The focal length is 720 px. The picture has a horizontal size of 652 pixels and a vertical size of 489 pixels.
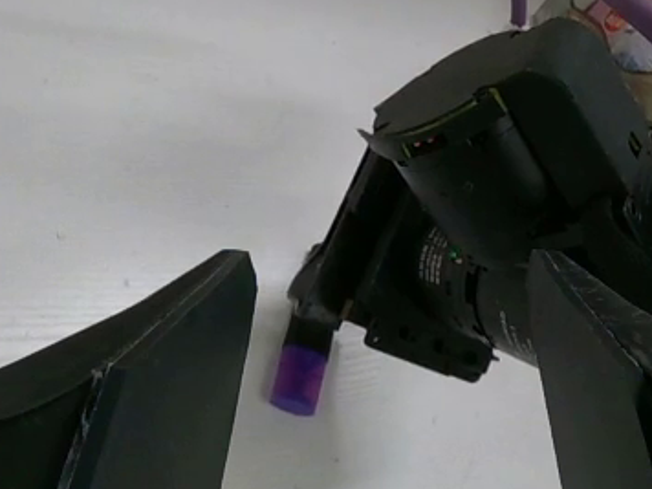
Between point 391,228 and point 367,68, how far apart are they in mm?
279

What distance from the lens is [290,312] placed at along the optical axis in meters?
0.429

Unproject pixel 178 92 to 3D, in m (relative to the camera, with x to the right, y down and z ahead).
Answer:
(-0.093, -0.098, 0.467)

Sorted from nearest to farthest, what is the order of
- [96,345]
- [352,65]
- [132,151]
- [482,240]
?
[96,345] → [482,240] → [132,151] → [352,65]

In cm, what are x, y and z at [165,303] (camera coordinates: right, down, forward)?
(-2.4, 0.9, 11.6)

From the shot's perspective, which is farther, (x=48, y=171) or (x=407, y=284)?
(x=48, y=171)

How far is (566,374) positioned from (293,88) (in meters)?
0.426

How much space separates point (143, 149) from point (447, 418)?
0.244 meters

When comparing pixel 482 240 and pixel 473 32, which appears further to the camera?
pixel 473 32

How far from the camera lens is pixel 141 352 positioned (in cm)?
9.6

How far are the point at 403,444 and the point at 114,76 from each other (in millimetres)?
282

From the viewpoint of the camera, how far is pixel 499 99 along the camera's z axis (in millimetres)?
189

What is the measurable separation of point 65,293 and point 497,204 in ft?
0.828

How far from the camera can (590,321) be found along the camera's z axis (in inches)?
3.82

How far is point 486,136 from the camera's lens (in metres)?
0.195

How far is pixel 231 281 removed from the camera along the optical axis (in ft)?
0.441

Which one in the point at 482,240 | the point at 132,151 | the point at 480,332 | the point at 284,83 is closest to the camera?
the point at 482,240

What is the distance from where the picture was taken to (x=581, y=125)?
0.606 ft

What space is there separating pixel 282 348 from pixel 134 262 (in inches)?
3.64

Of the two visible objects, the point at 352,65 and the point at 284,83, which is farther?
the point at 352,65

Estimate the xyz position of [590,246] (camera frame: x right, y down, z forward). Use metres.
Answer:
(0.074, 0.001, 0.194)

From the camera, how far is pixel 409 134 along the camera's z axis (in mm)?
204

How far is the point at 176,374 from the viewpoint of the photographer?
0.107 meters
